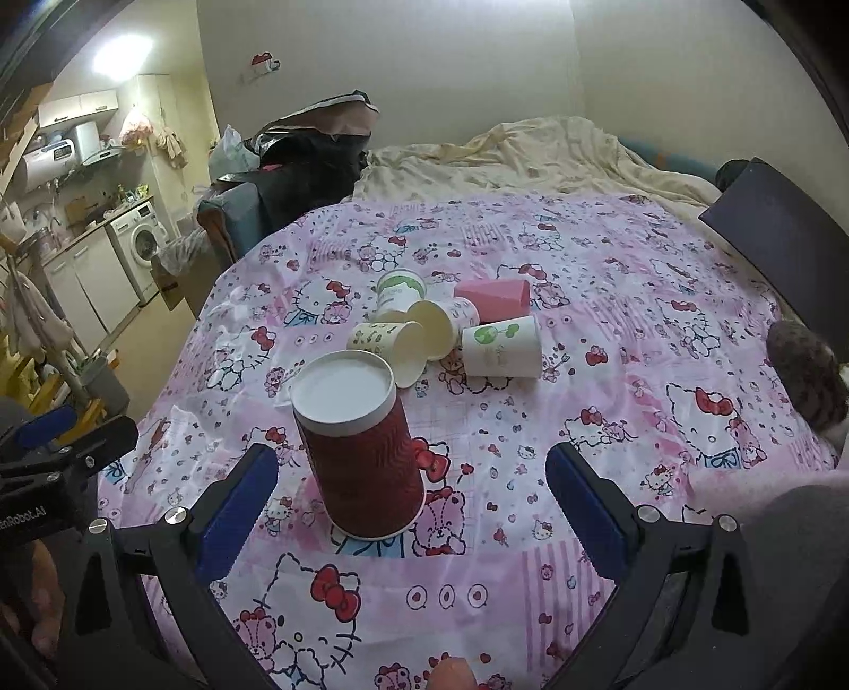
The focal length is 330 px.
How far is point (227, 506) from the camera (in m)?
0.072
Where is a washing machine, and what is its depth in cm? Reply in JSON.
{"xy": [146, 231], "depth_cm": 201.9}
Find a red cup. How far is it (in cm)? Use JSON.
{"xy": [346, 403], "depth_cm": 16.7}
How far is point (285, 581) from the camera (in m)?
0.191
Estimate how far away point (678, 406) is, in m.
0.255
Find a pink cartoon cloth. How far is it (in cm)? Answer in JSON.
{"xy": [658, 379], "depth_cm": 29.3}
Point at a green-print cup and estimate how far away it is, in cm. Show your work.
Location: (502, 348)
Endpoints: (462, 347), (540, 347)
Size in pixels = 540 - 462 = 78 px
Physical size ≈ 8.0 cm
Distance = focal length * physical size / size in pixels = 330 * 8.0 / 78 = 33.8 cm
